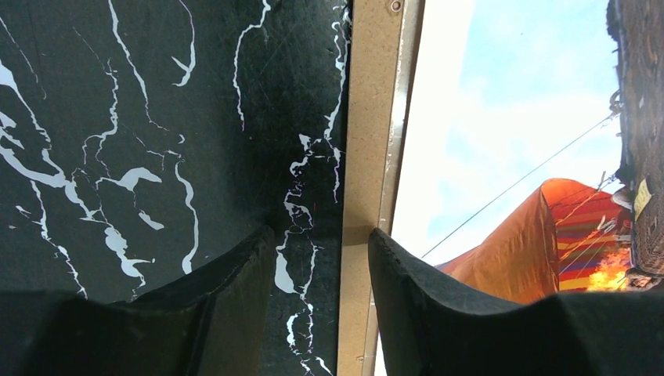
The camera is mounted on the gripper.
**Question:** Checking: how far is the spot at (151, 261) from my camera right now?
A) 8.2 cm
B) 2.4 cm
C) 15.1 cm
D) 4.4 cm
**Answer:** C)

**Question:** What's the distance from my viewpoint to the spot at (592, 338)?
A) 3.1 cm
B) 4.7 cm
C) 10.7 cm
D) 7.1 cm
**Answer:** A)

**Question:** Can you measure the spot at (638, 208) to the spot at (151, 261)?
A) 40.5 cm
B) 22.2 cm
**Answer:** B)

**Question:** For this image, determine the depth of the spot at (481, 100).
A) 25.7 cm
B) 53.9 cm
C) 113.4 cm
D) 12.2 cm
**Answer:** D)

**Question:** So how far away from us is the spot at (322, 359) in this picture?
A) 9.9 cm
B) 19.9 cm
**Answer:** B)

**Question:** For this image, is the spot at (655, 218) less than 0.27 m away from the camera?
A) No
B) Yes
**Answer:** B)

